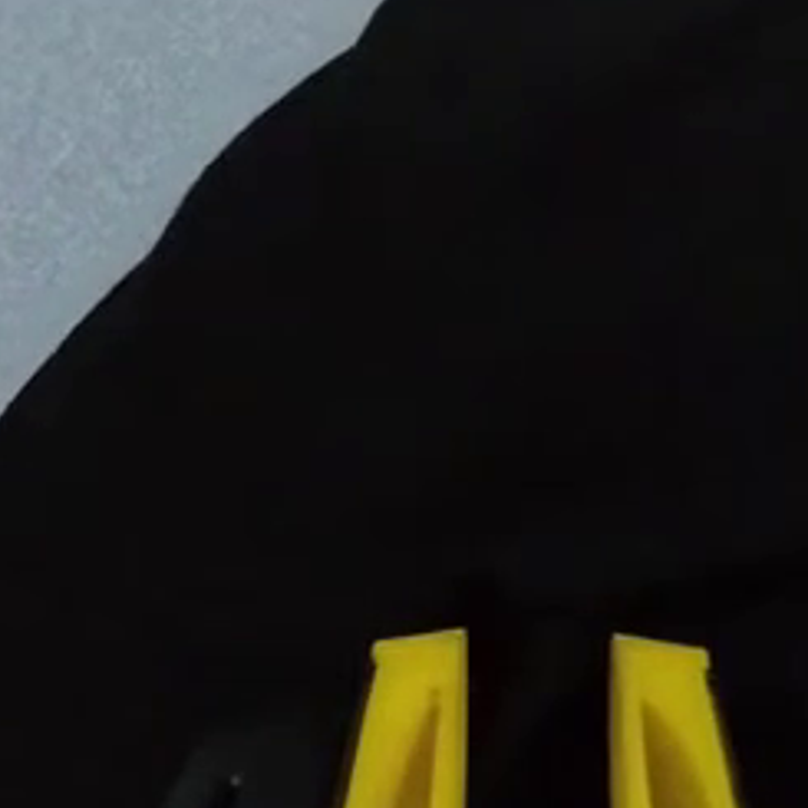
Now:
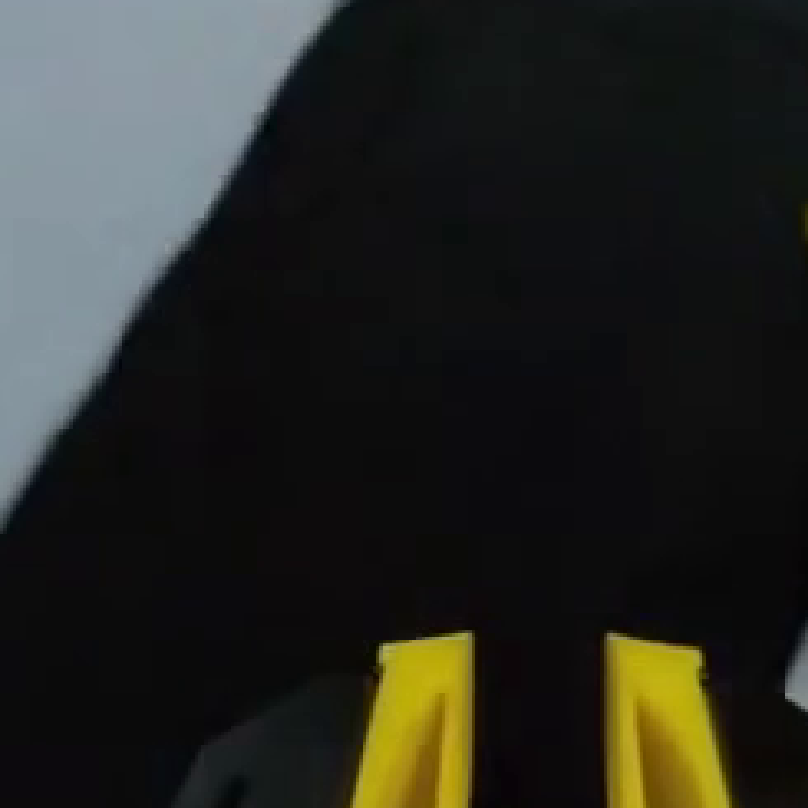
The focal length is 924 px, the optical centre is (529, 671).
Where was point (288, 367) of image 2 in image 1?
[368, 253]
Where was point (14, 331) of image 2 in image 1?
[96, 181]
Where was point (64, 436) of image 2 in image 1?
[117, 304]
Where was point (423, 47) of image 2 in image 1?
out of view
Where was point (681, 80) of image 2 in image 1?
out of view
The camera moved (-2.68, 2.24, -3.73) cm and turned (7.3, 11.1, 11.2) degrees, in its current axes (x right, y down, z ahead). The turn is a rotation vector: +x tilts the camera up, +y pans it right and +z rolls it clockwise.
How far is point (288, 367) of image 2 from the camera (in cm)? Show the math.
Match in image 1: (368, 253)
Lens distortion: too large to triangulate
Depth ≈ 23.3 cm
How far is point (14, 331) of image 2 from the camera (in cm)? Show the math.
Match in image 1: (96, 181)
Lens distortion: too large to triangulate
Depth ≈ 23.3 cm
